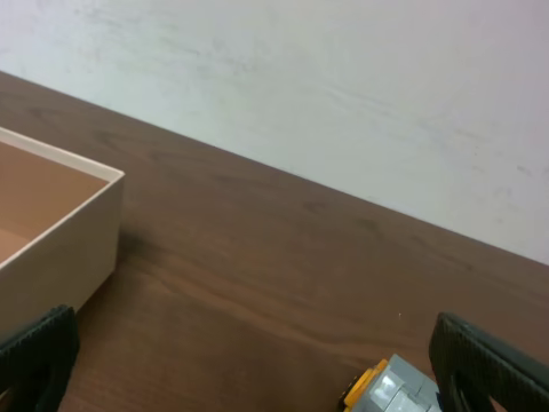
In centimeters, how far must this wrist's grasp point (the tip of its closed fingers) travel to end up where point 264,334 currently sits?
23.8

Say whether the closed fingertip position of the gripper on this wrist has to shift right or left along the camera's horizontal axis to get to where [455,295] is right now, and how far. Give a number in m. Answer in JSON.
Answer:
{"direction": "right", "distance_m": 0.227}

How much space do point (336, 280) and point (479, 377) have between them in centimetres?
34.2

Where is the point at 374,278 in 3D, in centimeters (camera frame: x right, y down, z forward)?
(11.7, 8.5, 44.5)

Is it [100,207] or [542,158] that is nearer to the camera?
[100,207]

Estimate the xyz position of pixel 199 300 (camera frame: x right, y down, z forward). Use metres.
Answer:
(-0.067, 0.085, 0.329)

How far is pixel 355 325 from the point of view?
36.6cm

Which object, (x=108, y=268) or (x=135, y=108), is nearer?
(x=108, y=268)

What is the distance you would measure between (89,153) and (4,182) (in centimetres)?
19.8

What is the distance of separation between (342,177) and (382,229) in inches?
4.30

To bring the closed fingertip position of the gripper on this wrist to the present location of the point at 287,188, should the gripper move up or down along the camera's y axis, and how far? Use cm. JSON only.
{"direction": "up", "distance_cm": 6.2}

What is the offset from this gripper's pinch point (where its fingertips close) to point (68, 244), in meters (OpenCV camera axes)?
(-0.123, -0.010, 0.130)

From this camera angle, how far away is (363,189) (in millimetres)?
617

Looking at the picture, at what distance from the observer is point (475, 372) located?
0.268 feet

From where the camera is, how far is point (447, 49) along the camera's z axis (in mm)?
510

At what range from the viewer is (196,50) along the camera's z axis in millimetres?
557

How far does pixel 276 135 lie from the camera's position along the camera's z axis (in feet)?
1.960

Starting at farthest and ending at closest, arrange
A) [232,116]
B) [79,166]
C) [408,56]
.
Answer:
[232,116] → [408,56] → [79,166]

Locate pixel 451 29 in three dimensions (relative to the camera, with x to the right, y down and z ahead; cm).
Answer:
(23.1, -23.2, 49.9)

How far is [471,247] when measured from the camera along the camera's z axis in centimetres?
59.7

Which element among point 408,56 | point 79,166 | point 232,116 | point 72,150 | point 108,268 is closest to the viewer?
point 79,166

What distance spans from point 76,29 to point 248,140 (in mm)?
329

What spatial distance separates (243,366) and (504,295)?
15.36 inches

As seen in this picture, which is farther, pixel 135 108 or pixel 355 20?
pixel 135 108

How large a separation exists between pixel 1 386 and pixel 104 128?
562 mm

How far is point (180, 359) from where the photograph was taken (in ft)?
0.898

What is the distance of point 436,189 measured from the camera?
1.965ft
